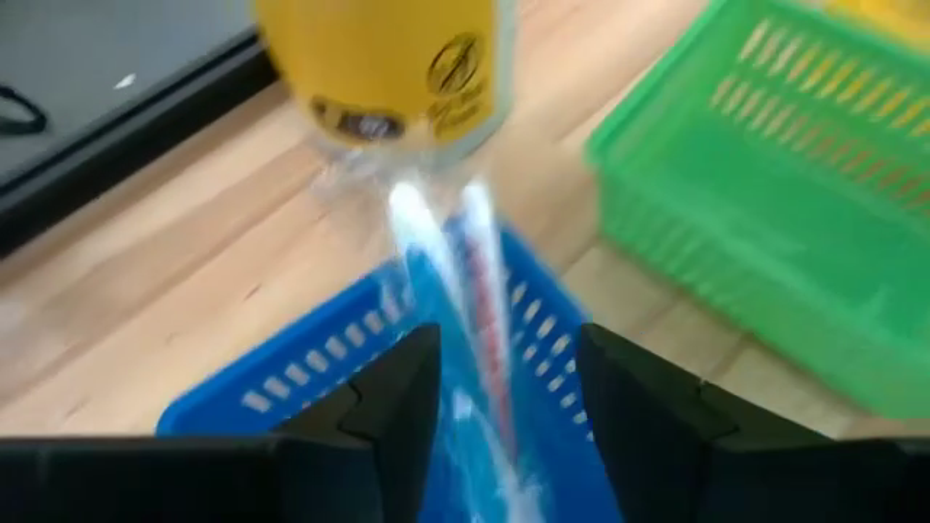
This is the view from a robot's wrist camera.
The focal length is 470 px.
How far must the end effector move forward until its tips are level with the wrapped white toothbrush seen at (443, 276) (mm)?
25 mm.
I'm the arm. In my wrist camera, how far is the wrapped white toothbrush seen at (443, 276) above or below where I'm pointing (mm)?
8 mm up.
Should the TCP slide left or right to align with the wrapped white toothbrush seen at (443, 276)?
Left.
